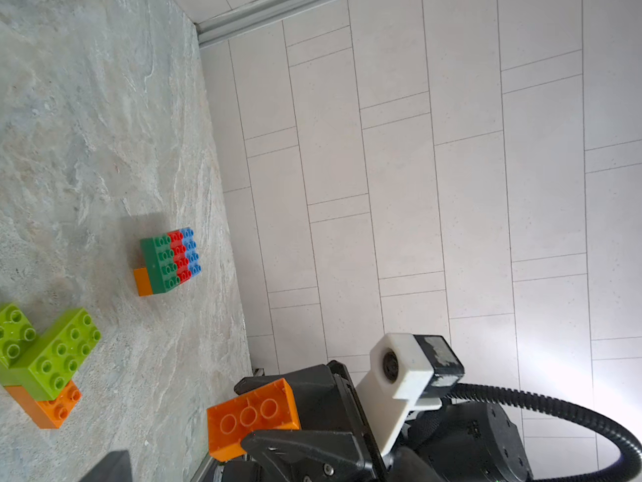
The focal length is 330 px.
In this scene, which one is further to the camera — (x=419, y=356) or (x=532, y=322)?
(x=532, y=322)

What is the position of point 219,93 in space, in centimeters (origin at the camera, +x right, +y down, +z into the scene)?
(-22.3, -29.3, 70.9)

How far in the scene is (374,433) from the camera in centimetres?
23.5

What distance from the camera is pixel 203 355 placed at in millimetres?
491

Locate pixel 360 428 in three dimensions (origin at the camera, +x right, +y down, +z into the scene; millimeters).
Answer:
(26, 123, 231)

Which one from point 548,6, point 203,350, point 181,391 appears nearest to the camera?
point 181,391

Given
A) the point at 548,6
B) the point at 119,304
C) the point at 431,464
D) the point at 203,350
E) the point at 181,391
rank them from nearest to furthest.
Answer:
the point at 431,464 < the point at 119,304 < the point at 181,391 < the point at 203,350 < the point at 548,6

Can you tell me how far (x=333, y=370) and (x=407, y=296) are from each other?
465 mm

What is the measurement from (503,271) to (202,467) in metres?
0.62

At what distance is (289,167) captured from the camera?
2.336ft

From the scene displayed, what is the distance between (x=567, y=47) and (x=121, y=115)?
2.308ft

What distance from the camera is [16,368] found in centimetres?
18.6

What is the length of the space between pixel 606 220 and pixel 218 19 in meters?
0.78

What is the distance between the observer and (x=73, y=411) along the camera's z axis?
247 mm

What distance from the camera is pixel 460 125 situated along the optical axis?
26.70 inches

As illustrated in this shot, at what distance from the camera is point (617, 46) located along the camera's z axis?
649 mm

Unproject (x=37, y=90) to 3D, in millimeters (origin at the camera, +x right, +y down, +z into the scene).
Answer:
(-254, -127, 268)

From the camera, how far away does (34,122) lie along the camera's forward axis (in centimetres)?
25.9

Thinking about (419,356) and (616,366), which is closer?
(419,356)

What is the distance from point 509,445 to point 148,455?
0.35m

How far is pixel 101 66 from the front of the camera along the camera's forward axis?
1.185ft

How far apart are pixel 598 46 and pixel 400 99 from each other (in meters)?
0.29

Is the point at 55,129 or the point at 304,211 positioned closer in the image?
the point at 55,129
